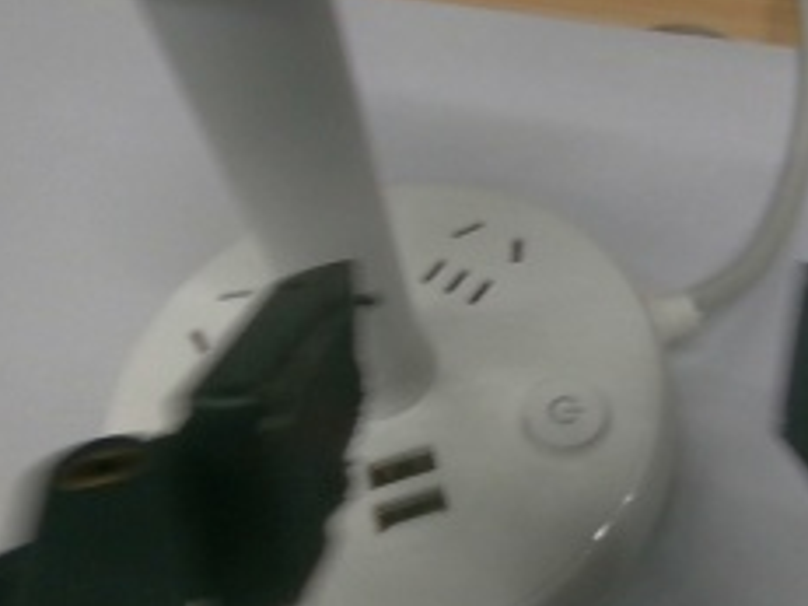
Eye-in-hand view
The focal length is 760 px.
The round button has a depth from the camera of 15 cm.
